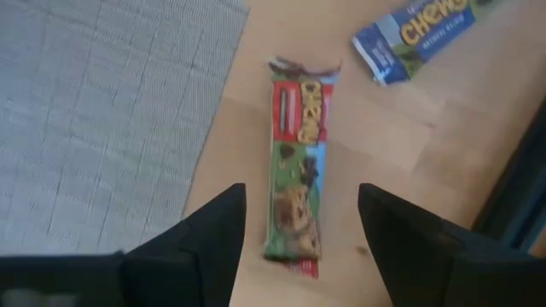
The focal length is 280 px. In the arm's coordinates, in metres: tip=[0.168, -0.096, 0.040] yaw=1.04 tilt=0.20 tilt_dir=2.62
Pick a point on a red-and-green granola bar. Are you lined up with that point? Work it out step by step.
Red-and-green granola bar: pixel (299, 175)
Where the gripper would land: (293, 177)
Offset right in the picture: about 0.003 m
Offset up in the picture: about 0.002 m
Picture right, in the arm's axes = (cos(yaw), sin(yaw)) = (cos(1.04), sin(1.04)) = (0.506, 0.862)
Picture up, in the arm's axes = (-sin(yaw), cos(yaw)) = (-0.862, 0.506)
Move = offset right * picture right + offset up * picture up = 0.003 * (0.506, 0.862) + 0.002 * (-0.862, 0.506) = (0.000, 0.004) m
New position = tip + move = (0.168, -0.096) + (0.000, 0.004) = (0.168, -0.092) m
Distance to move = sqrt(0.000^2 + 0.004^2) = 0.004 m
Lined up (within 0.02 m)? 0.004 < 0.02, so yes
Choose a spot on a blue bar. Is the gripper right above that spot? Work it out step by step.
Blue bar: pixel (415, 34)
Where the gripper would land: (293, 177)
Offset right in the picture: about 0.061 m
Offset up in the picture: about 0.073 m
Picture right, in the arm's axes = (cos(yaw), sin(yaw)) = (cos(1.04), sin(1.04)) = (0.506, 0.862)
Picture up, in the arm's axes = (-sin(yaw), cos(yaw)) = (-0.862, 0.506)
Move = offset right * picture right + offset up * picture up = 0.061 * (0.506, 0.862) + 0.073 * (-0.862, 0.506) = (-0.032, 0.090) m
New position = tip + move = (0.168, -0.096) + (-0.032, 0.090) = (0.136, -0.006) m
Distance to move = sqrt((-0.032)^2 + 0.090^2) = 0.096 m
Lined up (within 0.02 m)? 0.096 >= 0.02, so no
